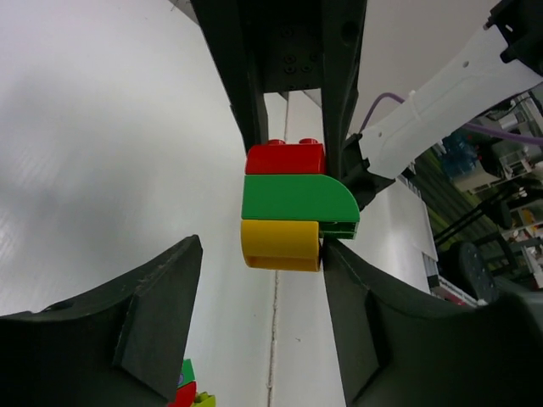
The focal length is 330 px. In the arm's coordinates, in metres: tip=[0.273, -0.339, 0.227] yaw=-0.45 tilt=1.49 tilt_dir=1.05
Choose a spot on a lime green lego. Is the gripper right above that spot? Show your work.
Lime green lego: at (311, 197)
Where the gripper would land: (259, 245)
Offset right in the picture ≈ 0.000 m
Offset up in the picture ≈ 0.009 m
Picture right, in the arm's axes = (cos(yaw), sin(yaw)) = (cos(-0.45), sin(-0.45)) = (0.900, -0.435)
Picture up, in the arm's axes = (-sin(yaw), cos(yaw)) = (0.435, 0.900)
Move = offset right · picture right + offset up · picture up = 0.000 · (0.900, -0.435) + 0.009 · (0.435, 0.900) = (0.004, 0.008) m
Goal = tip + move = (0.273, -0.339) + (0.004, 0.008) = (0.277, -0.331) m
Length of the move = √(0.004² + 0.008²) = 0.009 m
Lined up (within 0.02 m)? 0.009 < 0.02, so yes
